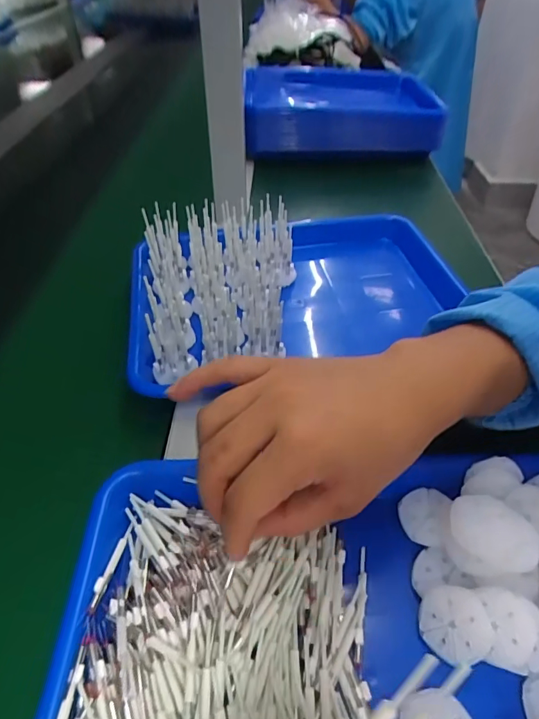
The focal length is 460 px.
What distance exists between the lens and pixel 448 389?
0.851 ft

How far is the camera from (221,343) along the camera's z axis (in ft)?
1.308

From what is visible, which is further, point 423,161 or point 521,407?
point 423,161

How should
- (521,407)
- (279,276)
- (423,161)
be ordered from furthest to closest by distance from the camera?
(423,161), (279,276), (521,407)

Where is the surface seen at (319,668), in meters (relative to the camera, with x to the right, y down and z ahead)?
(0.027, 0.165, 0.244)

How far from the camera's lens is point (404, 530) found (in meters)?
0.296

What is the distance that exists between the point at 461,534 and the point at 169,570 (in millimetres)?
172

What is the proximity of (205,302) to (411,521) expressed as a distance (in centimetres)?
27.8

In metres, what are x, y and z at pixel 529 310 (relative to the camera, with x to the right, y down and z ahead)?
(0.168, -0.032, 0.296)

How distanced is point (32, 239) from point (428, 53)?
56.90 inches

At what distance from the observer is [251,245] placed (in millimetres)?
495

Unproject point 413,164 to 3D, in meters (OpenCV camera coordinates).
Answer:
(0.238, -0.322, 0.758)

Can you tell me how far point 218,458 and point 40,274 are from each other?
132.5 cm

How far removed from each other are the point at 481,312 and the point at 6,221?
1.325 metres

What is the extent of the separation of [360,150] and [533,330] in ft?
1.818

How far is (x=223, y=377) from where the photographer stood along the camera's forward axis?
27.5cm

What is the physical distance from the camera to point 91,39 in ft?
6.605

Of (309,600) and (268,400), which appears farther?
(309,600)

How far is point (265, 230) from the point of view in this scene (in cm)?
48.7

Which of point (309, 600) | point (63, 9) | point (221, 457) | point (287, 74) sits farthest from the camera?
point (63, 9)

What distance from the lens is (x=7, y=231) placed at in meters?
1.261

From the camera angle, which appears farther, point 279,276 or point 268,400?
point 279,276

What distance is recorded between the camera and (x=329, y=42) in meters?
1.059
